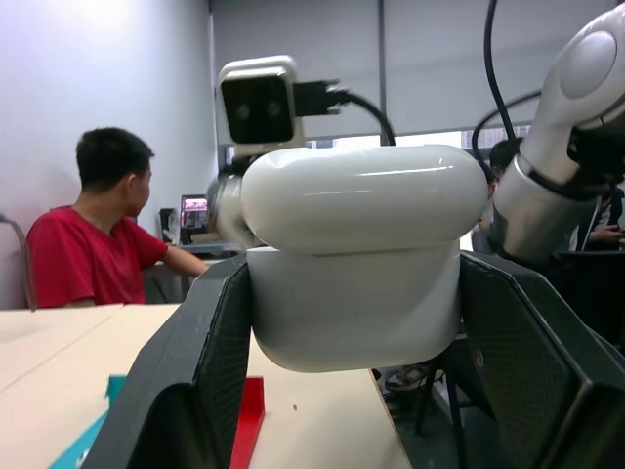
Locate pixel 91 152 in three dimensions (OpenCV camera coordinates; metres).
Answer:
(-0.593, -0.228, 1.042)

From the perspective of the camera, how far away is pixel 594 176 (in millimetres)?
259

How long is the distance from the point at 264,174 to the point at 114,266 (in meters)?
1.175

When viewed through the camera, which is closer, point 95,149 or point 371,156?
point 371,156

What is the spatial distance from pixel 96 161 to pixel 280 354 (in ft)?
3.734

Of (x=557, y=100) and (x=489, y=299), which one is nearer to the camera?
(x=489, y=299)

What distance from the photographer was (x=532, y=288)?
0.072 metres

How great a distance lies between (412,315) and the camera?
0.291 feet

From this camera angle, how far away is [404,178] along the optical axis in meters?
0.079

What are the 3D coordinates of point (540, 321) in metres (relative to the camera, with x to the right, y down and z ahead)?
(0.039, 0.014, 0.064)

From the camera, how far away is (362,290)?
8.8 cm

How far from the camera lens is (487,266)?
85 mm

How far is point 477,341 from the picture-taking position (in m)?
0.087

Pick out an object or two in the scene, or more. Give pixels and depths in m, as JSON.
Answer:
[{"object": "case", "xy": [352, 256], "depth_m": 0.087}]

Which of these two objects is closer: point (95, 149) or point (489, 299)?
point (489, 299)

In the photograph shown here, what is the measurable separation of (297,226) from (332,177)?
0.012m

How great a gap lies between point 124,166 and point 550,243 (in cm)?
106.2

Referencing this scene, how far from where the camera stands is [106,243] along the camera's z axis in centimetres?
110.6
